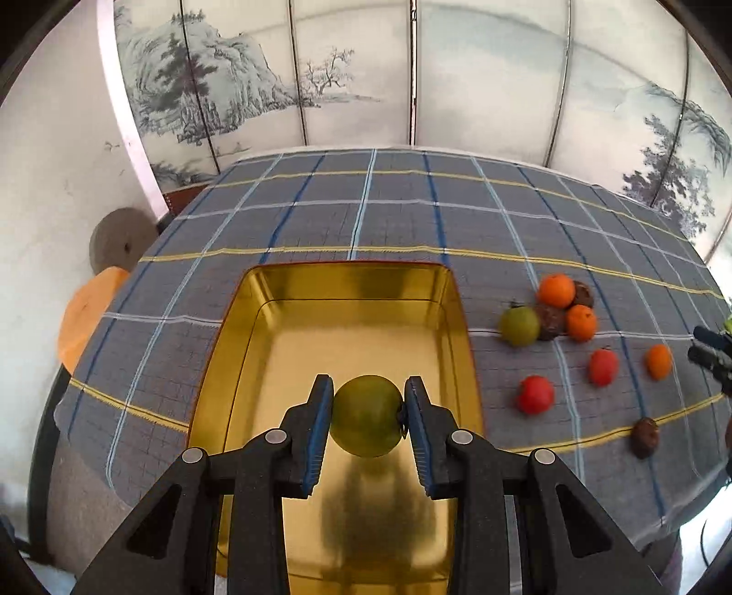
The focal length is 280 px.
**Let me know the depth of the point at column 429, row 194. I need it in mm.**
389 mm

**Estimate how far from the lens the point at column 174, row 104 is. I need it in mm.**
819 mm

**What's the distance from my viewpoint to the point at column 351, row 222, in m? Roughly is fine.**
0.34 m

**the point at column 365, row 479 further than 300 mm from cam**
No

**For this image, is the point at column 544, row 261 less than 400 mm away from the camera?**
Yes

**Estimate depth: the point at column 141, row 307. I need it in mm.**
269 mm

